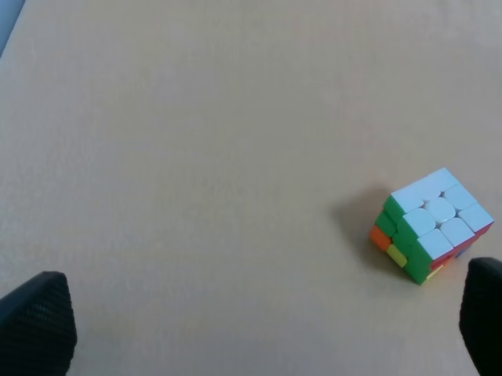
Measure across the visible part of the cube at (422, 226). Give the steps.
Actual span ≈ 7.5 cm
Endpoints: (390, 257), (465, 188)
Span in the image = √((465 - 390)² + (257 - 188)²) = 102 px
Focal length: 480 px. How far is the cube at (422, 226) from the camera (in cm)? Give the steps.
Depth = focal length · actual span / span in the image = 480 · 7.5 / 102 = 35.3 cm
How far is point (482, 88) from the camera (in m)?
0.485
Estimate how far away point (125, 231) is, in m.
0.397
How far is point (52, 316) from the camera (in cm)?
10.8
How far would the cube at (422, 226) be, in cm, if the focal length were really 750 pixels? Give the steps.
Depth = focal length · actual span / span in the image = 750 · 7.5 / 102 = 55.1 cm
